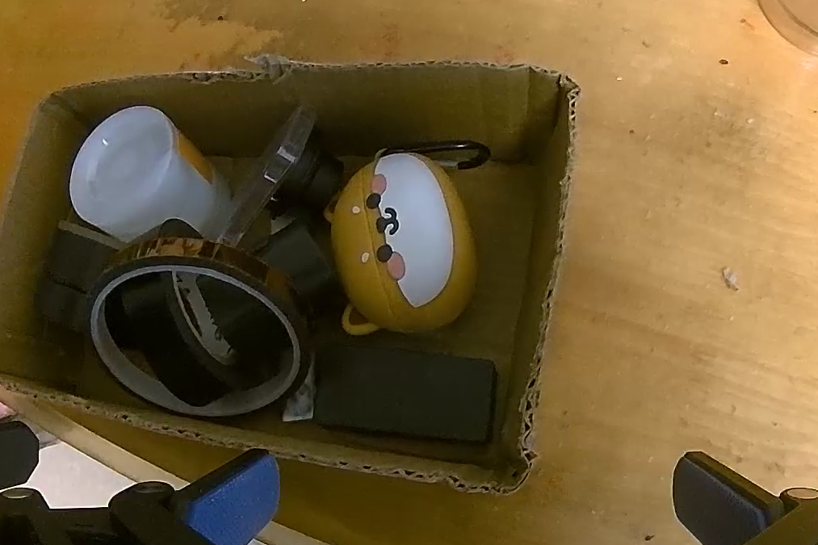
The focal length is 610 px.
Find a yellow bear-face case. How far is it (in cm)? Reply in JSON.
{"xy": [404, 243], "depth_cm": 21.0}
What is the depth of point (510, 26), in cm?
28.5
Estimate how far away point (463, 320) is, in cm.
24.7
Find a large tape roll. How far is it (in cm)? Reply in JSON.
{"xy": [195, 332], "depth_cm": 19.7}
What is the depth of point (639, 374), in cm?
24.1
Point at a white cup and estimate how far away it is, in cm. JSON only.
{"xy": [135, 174], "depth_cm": 21.0}
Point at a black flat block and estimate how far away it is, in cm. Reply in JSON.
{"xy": [404, 396], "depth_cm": 22.9}
